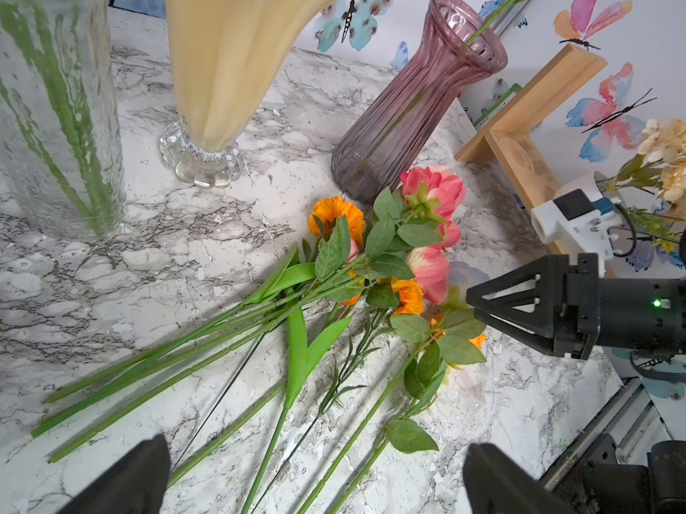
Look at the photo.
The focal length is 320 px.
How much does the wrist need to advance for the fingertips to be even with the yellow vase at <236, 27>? 196 mm
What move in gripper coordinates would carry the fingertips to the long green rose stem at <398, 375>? right 96 mm, then down 175 mm, then forward 218 mm
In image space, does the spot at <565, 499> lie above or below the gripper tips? below
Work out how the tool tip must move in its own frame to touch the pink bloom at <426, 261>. right 128 mm, then down 64 mm, then forward 272 mm
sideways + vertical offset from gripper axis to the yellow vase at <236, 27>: left 52 mm, then up 130 mm
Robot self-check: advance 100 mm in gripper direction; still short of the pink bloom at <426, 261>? yes
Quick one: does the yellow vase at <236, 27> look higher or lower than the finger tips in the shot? higher
